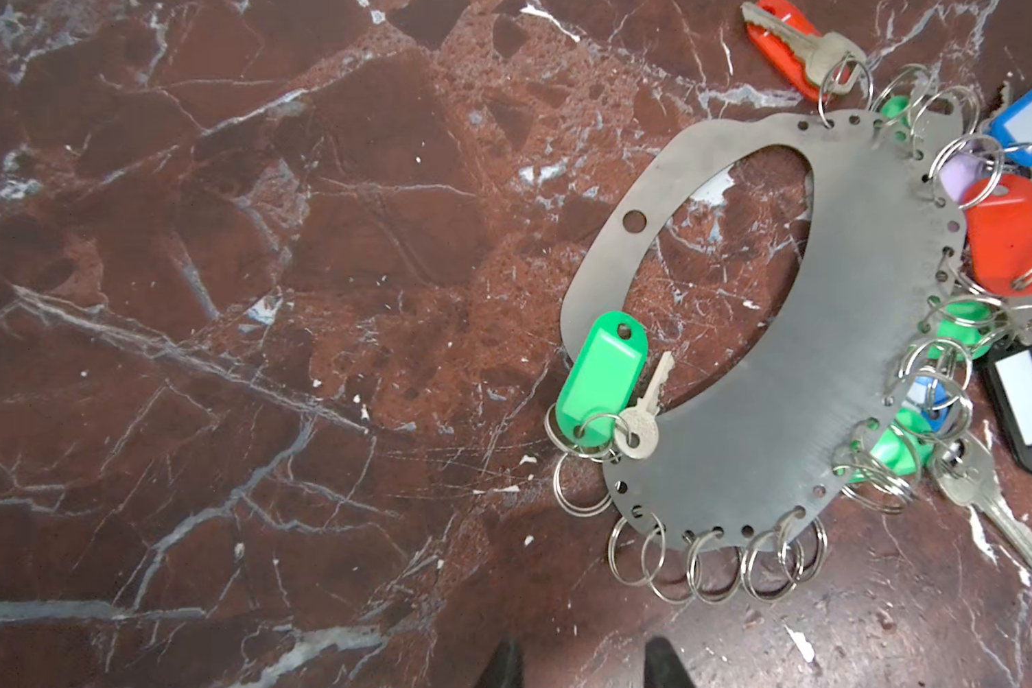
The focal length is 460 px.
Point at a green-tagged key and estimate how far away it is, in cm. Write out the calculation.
Location: (606, 370)
Opposite edges: (573, 442), (631, 317)
Size in the image = sqrt((631 - 573)^2 + (442 - 317)^2) = 138 px
Physical size ≈ 4.8 cm
Depth = focal length * physical size / size in the image = 460 * 4.8 / 138 = 16.0 cm
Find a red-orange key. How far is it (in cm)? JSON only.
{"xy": [1009, 230], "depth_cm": 16.1}
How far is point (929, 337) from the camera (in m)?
0.160
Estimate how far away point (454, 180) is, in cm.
17.7
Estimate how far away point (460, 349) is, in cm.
16.8
